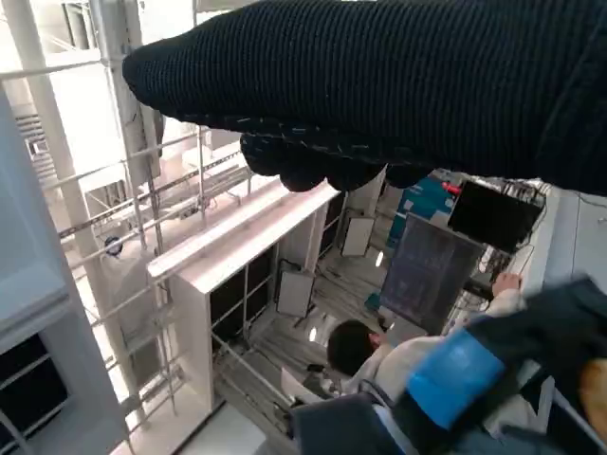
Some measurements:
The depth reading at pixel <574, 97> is 53 mm.
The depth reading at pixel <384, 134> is 70 mm.
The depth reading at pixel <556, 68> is 54 mm.
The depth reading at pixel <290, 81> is 70 mm.
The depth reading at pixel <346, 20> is 67 mm.
